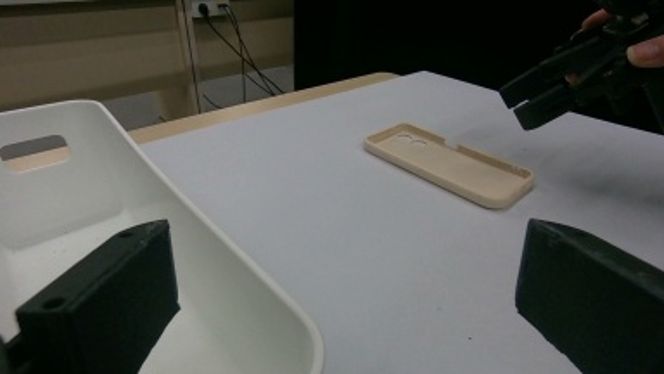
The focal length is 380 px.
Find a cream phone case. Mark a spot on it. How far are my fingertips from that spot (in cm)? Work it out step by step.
Where the fingertips would meet: pixel (348, 232), depth ≈ 11.4 cm
Cream phone case: pixel (485, 179), depth ≈ 38.4 cm
Ahead = object depth - fingertip depth = 38.4 - 11.4 = 27.0 cm
Right of the fingertips ≈ 16.4 cm
Down from the fingertips ≈ -3.7 cm
Distance = √(ahead² + right² + down²) = √(27.0² + 16.4² + (-3.7)²) = 31.8 cm
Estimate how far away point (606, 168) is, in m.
0.406
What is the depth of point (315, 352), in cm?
10.9
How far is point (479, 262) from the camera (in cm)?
28.5
